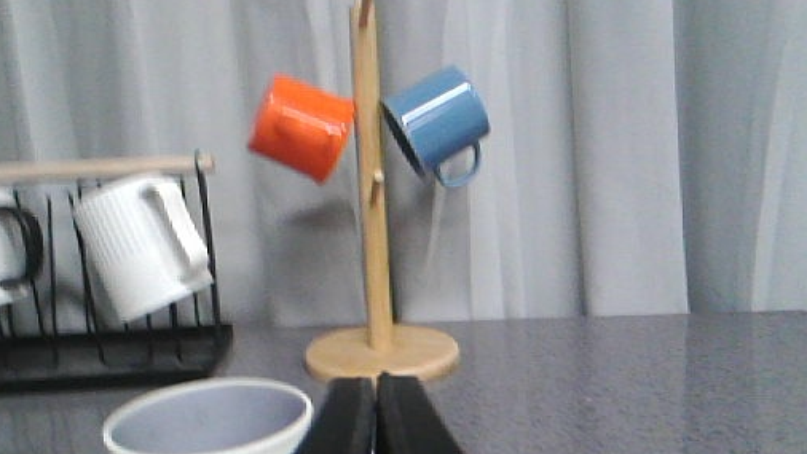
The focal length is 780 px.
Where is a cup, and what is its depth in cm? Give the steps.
Location: (437, 120)
Opposite edges: (404, 151), (484, 111)
Apparent span = √((484 − 404)² + (151 − 111)²) = 89 px
Physical span ≈ 7.2 cm
Distance = focal length × physical span ÷ apparent span = 780 × 7.2 ÷ 89 = 63.1 cm
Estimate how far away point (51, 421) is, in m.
0.58
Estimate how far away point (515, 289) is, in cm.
76.5
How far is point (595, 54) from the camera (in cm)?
70.8
